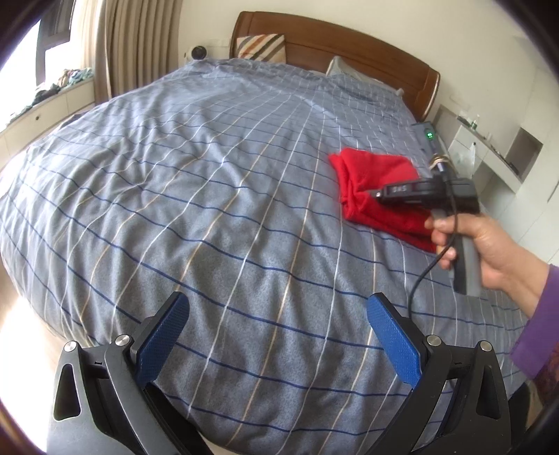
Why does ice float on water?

Ice is less dense than liquid water because water expands as it freezes.

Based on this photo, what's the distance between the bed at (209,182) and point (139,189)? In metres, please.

about 0.102 m

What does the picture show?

A hand holding a black device with a cable reaches over a large bed with a blue checked cover, where a red cloth lies, while two gripper fingers with blue tips show at the bottom.

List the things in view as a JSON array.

["bed", "blue checked bedspread", "red cloth", "wooden headboard", "striped pillow", "hand", "black handheld device", "cable", "gripper fingers", "curtain"]

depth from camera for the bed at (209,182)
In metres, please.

about 0.283 m

